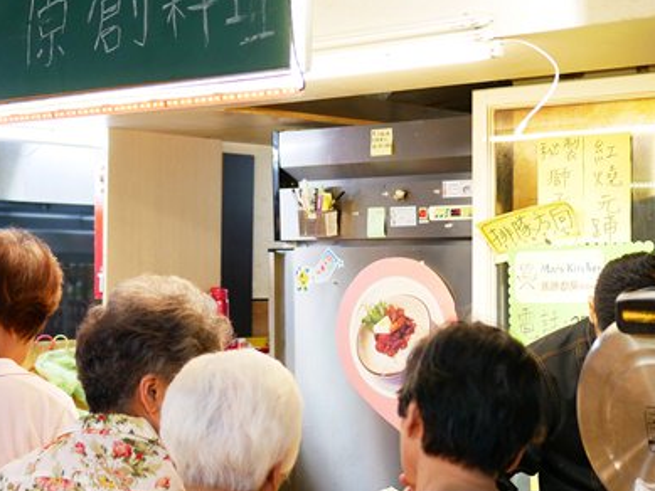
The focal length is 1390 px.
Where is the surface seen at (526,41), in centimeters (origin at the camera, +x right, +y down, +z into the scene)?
(60, -62, 425)

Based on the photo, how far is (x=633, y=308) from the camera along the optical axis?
2893 mm

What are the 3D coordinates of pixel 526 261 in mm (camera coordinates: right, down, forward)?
(696, 57, 4956)

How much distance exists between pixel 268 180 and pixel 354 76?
409cm

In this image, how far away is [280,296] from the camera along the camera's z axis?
19.5 ft

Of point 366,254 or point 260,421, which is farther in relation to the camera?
point 366,254

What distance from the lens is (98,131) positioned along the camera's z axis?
650 cm

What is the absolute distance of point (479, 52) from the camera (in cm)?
427

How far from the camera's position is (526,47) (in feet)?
14.3

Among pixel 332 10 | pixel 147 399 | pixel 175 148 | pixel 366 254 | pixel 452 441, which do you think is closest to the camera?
pixel 452 441

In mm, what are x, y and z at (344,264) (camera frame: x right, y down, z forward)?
(67, 79, 5688)

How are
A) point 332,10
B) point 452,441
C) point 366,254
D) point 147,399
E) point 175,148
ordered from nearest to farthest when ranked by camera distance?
1. point 452,441
2. point 147,399
3. point 332,10
4. point 366,254
5. point 175,148

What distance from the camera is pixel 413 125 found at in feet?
17.6

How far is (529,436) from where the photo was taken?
2.03m

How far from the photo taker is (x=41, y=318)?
9.83ft

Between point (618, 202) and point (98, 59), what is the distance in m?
2.23

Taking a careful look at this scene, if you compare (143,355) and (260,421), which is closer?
(260,421)

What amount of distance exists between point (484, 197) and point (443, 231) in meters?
0.30

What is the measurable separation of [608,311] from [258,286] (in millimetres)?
5134

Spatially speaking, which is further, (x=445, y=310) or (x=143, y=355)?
(x=445, y=310)

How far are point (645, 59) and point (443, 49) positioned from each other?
740 mm

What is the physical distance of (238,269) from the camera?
8606 mm

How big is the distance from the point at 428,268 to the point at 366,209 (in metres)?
0.41
